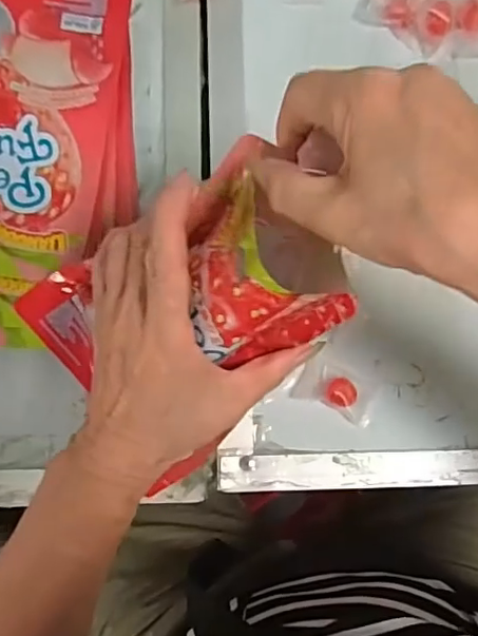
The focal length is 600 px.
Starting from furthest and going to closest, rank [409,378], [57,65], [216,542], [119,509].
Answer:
[216,542] > [57,65] > [409,378] > [119,509]

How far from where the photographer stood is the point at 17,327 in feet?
1.374

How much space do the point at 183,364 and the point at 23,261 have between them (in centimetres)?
18.2

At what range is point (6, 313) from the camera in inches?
16.39

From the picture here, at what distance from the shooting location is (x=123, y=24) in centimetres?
45.1

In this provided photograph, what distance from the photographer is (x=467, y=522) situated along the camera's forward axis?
497 mm

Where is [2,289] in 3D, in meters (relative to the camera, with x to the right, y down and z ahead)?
(-0.145, -0.014, 0.417)

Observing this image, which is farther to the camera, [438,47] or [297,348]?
[438,47]

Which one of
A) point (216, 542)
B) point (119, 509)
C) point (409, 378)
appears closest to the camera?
point (119, 509)

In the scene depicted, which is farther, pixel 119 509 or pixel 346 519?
pixel 346 519

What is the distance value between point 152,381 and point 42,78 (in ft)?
0.832

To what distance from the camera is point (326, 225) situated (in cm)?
23.4

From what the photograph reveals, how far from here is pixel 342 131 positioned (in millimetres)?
227

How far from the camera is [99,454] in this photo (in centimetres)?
30.1

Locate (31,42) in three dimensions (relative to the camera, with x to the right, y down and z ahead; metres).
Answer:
(-0.131, -0.178, 0.453)

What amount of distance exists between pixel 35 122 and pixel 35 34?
0.066 metres

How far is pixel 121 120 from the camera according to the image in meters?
0.443

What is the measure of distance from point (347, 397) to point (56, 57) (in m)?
0.297

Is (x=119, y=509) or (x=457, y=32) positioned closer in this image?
(x=119, y=509)

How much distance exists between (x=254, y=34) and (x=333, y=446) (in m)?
0.297

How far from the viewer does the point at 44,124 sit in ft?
1.422

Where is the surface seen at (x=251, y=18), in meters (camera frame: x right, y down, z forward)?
(0.014, -0.207, 0.456)

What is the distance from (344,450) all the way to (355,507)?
19.0 cm
